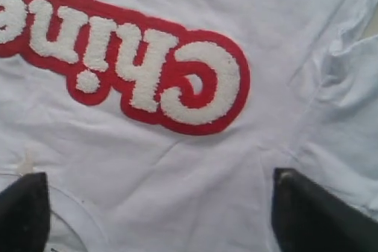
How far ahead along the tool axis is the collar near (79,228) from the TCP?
16.3 cm

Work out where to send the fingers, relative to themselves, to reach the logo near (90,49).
left by 5.6 cm, then up by 0.4 cm, then forward by 20.0 cm

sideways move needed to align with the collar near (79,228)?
left by 6.9 cm

